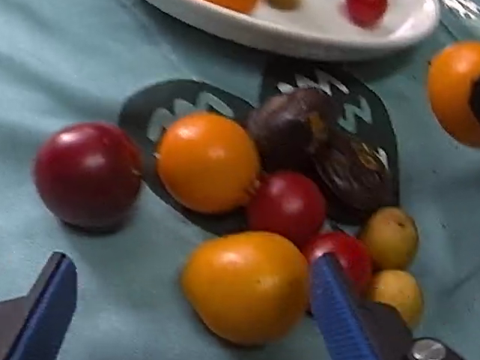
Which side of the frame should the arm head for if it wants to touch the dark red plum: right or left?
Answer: left
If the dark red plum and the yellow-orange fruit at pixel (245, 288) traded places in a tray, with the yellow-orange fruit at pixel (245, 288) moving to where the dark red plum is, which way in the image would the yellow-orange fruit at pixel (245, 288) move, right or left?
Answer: left
